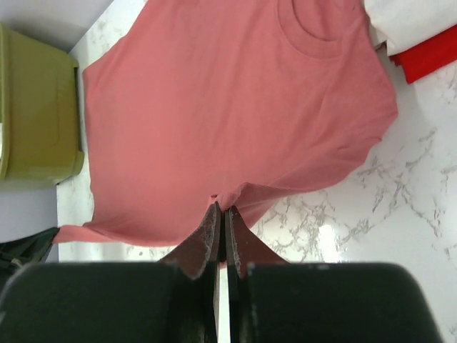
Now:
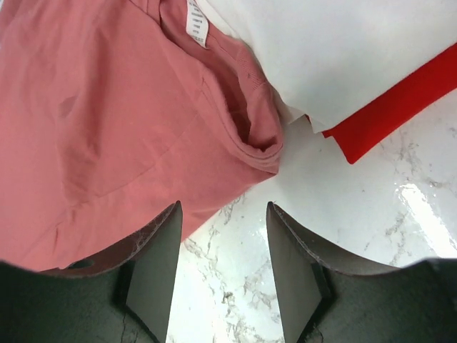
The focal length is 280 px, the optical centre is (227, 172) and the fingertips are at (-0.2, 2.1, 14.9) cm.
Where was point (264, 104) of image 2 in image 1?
[361, 31]
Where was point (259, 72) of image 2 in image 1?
[361, 5]
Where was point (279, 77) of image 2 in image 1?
[374, 7]
